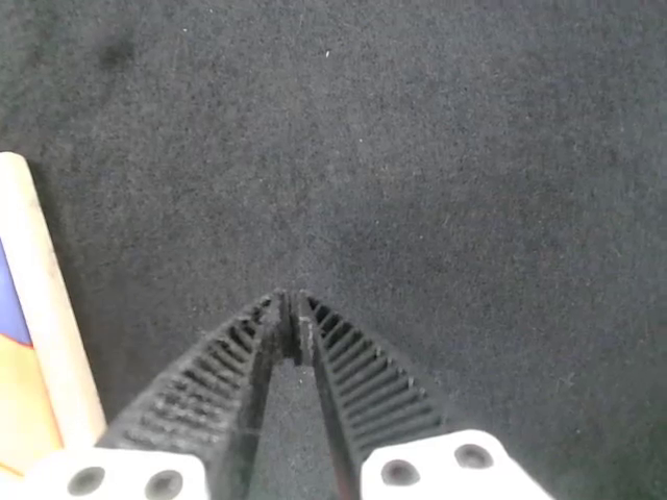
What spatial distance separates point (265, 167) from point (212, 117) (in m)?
0.024

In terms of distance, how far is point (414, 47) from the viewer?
0.497ft

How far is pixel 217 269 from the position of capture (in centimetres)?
15.2

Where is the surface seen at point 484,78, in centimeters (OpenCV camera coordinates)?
(5.0, -5.2, 15.1)

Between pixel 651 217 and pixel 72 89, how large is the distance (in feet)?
0.620

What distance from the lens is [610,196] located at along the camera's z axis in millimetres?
149

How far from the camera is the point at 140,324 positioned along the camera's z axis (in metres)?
0.153

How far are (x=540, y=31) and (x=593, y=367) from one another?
107mm

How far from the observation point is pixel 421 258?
15.0 centimetres

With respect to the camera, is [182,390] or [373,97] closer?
[182,390]

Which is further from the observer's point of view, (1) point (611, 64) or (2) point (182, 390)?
(1) point (611, 64)

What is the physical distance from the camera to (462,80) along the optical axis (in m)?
0.151

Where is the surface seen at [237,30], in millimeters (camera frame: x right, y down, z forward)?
(-29, -68, 153)

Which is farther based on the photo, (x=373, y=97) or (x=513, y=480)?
(x=373, y=97)

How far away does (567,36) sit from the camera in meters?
0.150

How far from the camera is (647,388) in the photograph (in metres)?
0.149

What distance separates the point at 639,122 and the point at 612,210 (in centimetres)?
2.9

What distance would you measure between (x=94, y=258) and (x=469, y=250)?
0.394 feet

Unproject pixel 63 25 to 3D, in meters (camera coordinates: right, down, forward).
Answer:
(-0.086, -0.071, 0.154)

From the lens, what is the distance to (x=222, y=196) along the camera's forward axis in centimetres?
15.3

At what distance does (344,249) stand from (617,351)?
0.091 m
